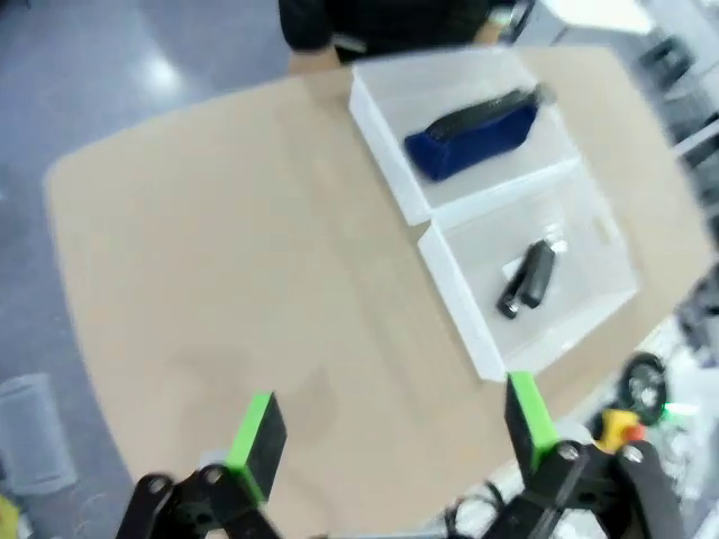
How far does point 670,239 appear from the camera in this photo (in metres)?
0.67

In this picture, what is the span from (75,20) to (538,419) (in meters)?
2.41

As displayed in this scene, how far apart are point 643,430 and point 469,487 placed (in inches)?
15.97

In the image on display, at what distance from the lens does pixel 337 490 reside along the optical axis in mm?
415

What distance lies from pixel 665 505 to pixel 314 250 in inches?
17.40

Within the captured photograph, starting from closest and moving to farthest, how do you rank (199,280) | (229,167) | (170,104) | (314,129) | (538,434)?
1. (538,434)
2. (199,280)
3. (229,167)
4. (314,129)
5. (170,104)

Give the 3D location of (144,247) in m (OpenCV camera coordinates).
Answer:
(-0.250, -0.033, 0.427)

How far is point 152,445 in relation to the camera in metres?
0.38

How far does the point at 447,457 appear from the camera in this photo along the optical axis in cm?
45.6

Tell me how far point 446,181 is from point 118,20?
6.404 ft

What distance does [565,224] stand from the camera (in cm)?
58.8

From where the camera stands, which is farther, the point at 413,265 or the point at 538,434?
the point at 413,265

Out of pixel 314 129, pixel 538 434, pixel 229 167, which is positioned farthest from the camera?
pixel 314 129

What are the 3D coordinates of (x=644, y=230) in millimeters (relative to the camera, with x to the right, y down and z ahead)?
(545, -87, 651)

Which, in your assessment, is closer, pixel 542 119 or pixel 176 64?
pixel 542 119

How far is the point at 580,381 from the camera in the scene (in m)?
0.53

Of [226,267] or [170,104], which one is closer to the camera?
[226,267]

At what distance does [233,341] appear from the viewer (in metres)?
0.43

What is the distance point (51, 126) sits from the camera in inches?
50.12

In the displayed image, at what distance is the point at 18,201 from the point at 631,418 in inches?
79.51

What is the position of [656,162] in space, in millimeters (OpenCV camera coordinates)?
(667, -257, 726)

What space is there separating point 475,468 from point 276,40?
182.0 cm

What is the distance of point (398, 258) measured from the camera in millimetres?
502
